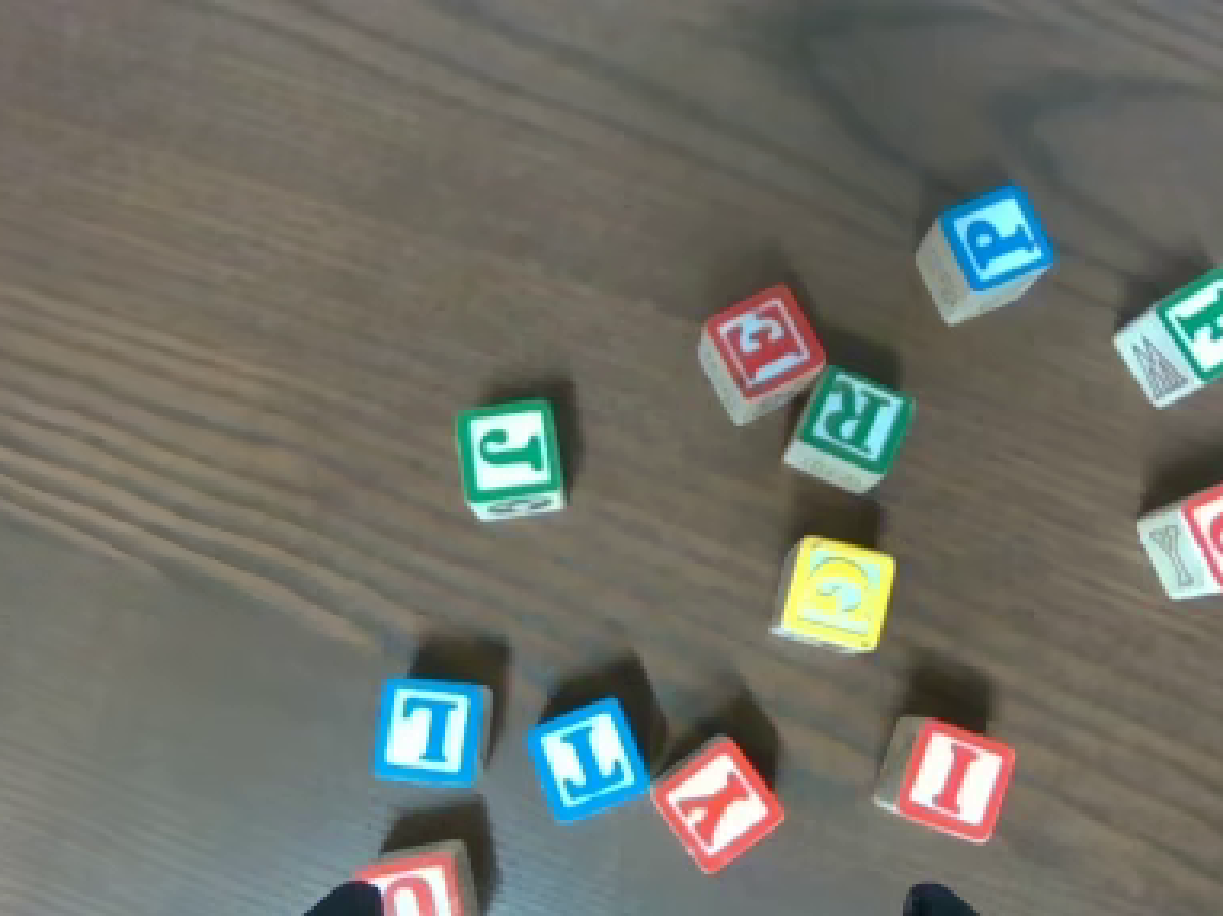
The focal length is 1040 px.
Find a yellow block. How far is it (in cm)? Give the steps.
Position in the image: (834, 578)
Edges: (782, 583), (885, 606)
Size in the image = √((885 − 782)² + (606 − 583)²) = 106 px
Real size ≈ 3.2 cm
Depth = focal length × real size ÷ size in the image = 1040 × 3.2 ÷ 106 = 31.4 cm
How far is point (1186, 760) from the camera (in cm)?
34.6
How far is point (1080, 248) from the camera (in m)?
0.367
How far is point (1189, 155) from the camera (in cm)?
37.1
